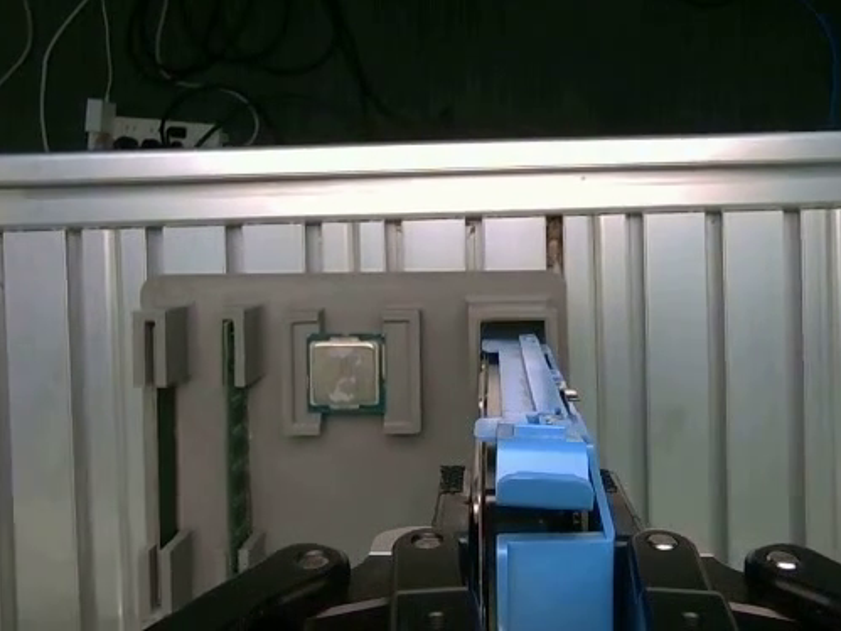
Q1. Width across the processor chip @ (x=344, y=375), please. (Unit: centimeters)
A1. Around 3.5 centimeters.

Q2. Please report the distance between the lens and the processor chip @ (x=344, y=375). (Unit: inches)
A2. Around 12.3 inches.

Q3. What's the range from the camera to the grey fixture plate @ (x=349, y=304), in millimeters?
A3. Around 320 millimeters.

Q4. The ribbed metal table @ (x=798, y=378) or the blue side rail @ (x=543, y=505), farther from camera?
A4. The ribbed metal table.

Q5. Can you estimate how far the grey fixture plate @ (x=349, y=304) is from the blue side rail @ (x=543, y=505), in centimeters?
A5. Around 21.3 centimeters.

